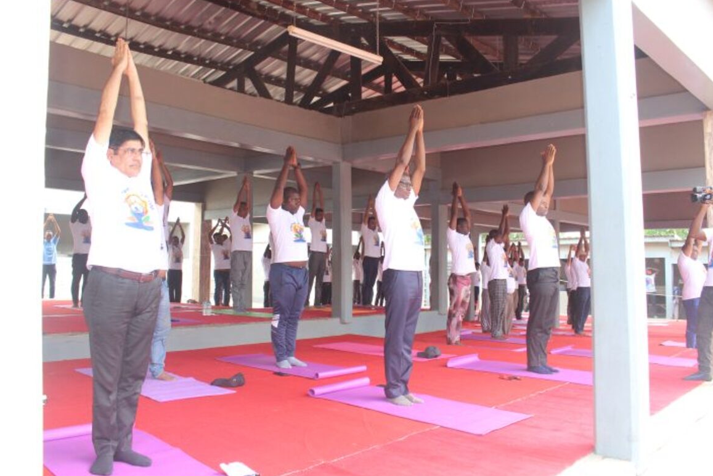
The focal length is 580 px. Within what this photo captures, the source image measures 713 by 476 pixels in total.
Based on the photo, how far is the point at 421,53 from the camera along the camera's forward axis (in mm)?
10798

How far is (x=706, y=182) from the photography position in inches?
241

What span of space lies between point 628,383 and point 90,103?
5941 millimetres

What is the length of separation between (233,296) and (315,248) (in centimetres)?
186

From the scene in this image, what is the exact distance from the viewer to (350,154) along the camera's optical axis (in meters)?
9.15

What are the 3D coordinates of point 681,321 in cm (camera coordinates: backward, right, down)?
(-1422, 793, 204)

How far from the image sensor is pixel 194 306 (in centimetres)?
1133

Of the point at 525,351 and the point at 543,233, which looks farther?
the point at 525,351

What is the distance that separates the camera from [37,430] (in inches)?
61.6

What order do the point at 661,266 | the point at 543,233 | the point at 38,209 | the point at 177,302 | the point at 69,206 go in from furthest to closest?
the point at 661,266, the point at 69,206, the point at 177,302, the point at 543,233, the point at 38,209

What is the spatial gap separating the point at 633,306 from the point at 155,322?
247cm

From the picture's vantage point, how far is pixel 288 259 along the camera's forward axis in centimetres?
547

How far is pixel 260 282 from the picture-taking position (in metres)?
20.1

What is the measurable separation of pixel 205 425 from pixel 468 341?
221 inches

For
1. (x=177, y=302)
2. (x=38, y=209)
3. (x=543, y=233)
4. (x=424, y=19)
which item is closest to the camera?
(x=38, y=209)

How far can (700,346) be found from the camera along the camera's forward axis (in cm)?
559

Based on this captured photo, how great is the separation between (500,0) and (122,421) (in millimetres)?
7313

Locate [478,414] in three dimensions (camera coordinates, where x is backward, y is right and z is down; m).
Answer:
(-3.95, 0.82, 1.19)

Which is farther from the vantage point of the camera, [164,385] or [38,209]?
[164,385]

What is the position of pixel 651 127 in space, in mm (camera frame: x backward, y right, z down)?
(-9424, 4773, -1779)

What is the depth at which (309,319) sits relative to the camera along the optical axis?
28.6 feet

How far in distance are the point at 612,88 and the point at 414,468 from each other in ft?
7.53

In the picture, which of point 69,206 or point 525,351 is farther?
point 69,206
